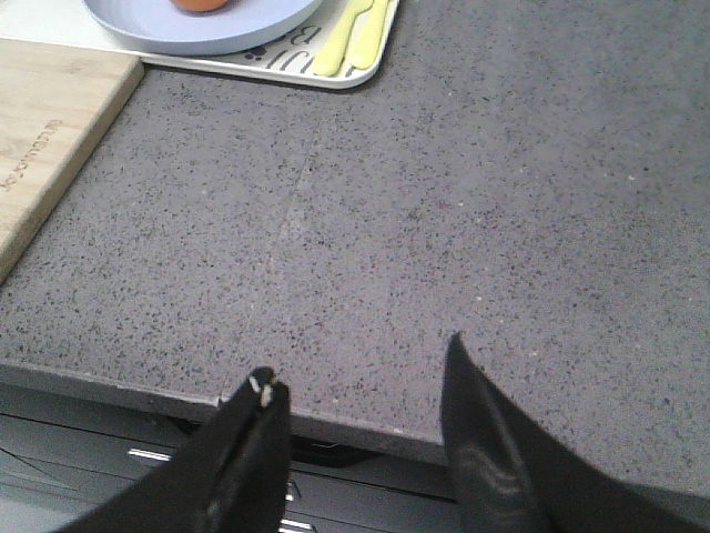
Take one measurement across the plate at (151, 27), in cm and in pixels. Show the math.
Real span ≈ 15.3 cm
Edge pixels: (104, 27), (294, 27)
Span in pixels = 294 − 104 = 190 px
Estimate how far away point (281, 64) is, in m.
0.45
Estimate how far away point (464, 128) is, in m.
0.41
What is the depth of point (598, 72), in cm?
44.2
